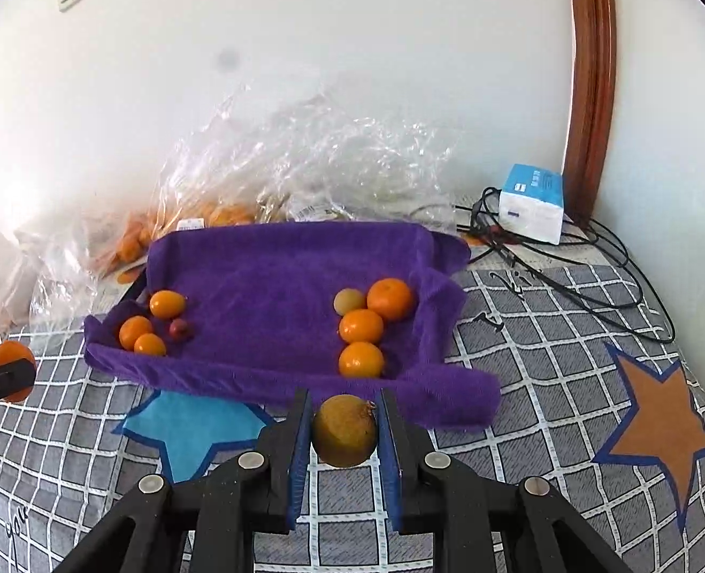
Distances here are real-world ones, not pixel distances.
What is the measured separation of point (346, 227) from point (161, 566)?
1.157ft

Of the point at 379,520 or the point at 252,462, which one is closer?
the point at 252,462

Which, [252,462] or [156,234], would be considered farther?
[156,234]

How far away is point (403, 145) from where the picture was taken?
368mm

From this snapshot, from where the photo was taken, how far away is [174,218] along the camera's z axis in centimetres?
43.1

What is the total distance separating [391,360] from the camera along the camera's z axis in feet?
0.851

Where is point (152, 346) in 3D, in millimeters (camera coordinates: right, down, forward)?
(-185, 52, 262)

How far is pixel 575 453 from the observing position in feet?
0.579

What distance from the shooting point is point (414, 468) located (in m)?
0.070

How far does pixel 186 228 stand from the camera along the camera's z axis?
0.423m

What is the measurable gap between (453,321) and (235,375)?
182 millimetres

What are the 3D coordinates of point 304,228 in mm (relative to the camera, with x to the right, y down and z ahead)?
(-56, -68, 377)

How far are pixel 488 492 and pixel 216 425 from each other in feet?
0.745

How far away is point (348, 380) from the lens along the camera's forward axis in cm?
21.6

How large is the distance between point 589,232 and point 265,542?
569 mm

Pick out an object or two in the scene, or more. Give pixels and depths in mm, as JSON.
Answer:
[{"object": "purple towel", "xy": [284, 271], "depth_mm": 362}, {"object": "small brownish-yellow fruit", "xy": [344, 430], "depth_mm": 98}, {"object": "checked tabletop", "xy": [524, 378], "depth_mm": 227}]

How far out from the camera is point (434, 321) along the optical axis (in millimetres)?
251
